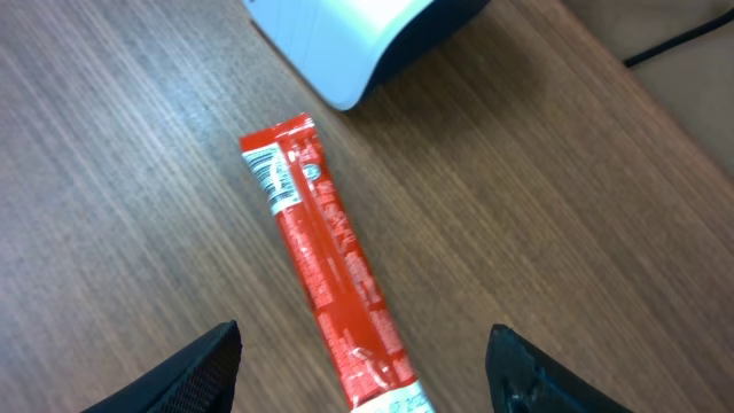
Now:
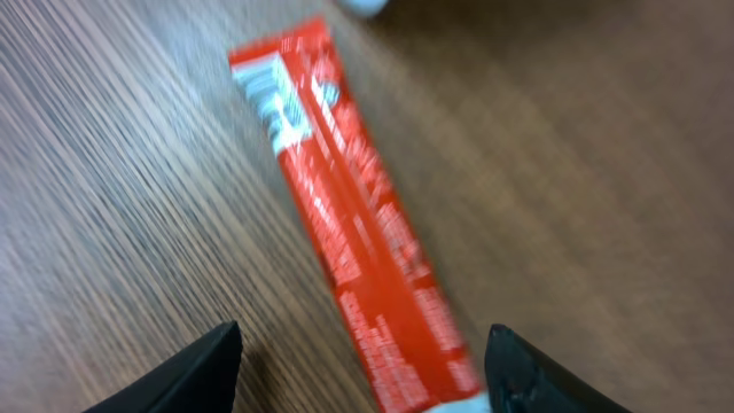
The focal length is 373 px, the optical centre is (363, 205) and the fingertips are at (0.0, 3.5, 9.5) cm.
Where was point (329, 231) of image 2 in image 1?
[311, 270]
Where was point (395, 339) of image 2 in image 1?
[356, 345]
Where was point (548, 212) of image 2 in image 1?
[469, 255]
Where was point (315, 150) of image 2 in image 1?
[302, 212]
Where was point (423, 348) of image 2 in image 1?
[376, 351]
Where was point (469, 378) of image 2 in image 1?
[407, 372]
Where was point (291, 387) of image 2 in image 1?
[283, 382]
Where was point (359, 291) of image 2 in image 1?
[332, 313]
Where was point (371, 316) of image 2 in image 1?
[339, 329]
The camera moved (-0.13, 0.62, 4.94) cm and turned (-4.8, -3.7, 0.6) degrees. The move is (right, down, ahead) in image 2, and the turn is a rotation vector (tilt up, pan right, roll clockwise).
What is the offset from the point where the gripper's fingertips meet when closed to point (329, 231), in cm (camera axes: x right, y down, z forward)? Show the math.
Match in image 1: (311, 270)
Lens distortion: small
Corrected for the turn = (311, 270) rotated by (4.8, 3.7, -0.6) degrees = (336, 238)
Parallax in x = 336 - 329 = 7 px, too small to triangulate
Depth by eye: about 10.7 cm
Right of the camera = (x - centre x) * depth / focal length = (329 - 363) * 10.7 / 373 = -1.0 cm
Down from the camera = (y - centre y) * depth / focal length = (231 - 205) * 10.7 / 373 = 0.7 cm
Offset = (right, down, depth) - fingertips = (-1.0, 0.7, 10.7) - (0.0, 3.5, 9.5) = (-1.0, -2.8, 1.2) cm
Would closing now pinch that exact spot? no
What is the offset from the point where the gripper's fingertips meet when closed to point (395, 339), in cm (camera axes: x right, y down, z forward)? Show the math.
Match in image 1: (356, 345)
Lens distortion: small
Corrected for the turn = (356, 345) rotated by (4.8, 3.7, -0.6) degrees = (381, 310)
Parallax in y = 310 - 339 = -29 px
Pixels from centre = 310 - 205 = 105 px
Depth = (focal length * move down - pixels from centre * move ahead) / parallax = (373 * 0.62 - 105 * 4.94) / (-29) = (231.26 - 518.7) / (-29) = -287.44 / (-29) = 9.9 cm
Right of the camera = (x - centre x) * depth / focal length = (395 - 363) * 9.9 / 373 = 0.8 cm
Down from the camera = (y - centre y) * depth / focal length = (339 - 205) * 9.9 / 373 = 3.6 cm
Offset = (right, down, depth) - fingertips = (0.8, 3.6, 9.9) - (0.0, 3.5, 9.5) = (0.8, 0.1, 0.4) cm
Would closing now pinch that exact spot? yes
